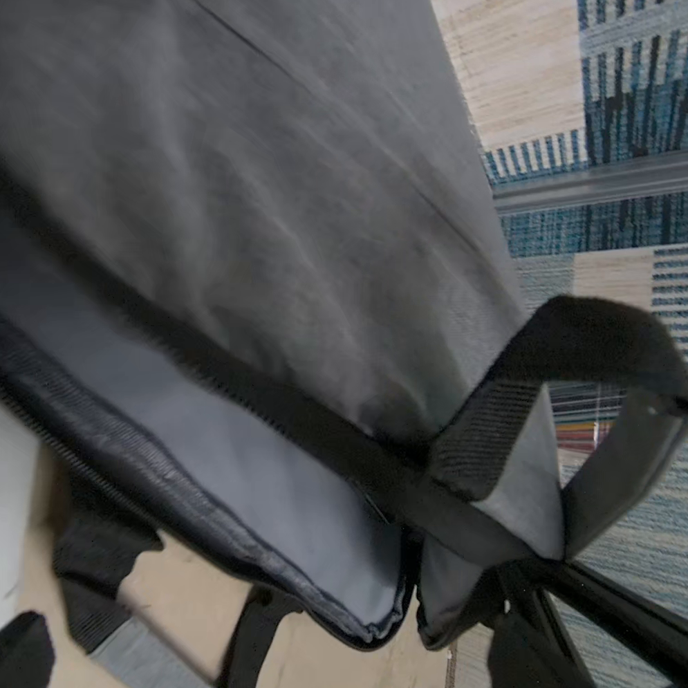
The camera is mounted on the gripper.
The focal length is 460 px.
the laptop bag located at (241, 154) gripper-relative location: left 0.3 inches / up 3.2 inches / forward 2.3 inches
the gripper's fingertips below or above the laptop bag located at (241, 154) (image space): below
